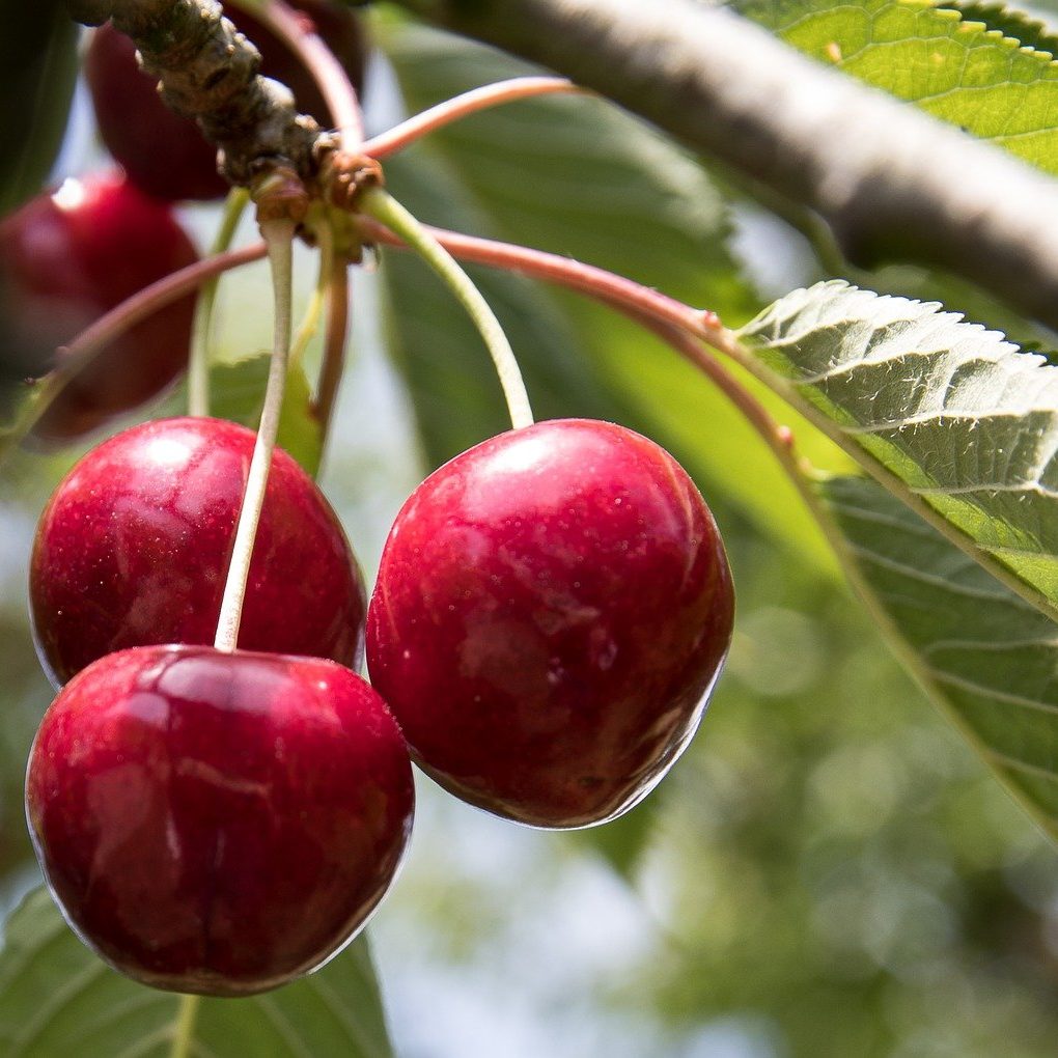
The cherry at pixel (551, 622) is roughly 0.9 inches across.
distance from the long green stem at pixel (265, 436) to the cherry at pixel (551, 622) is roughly 0.9 inches
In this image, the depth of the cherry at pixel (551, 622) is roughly 4.9 inches.
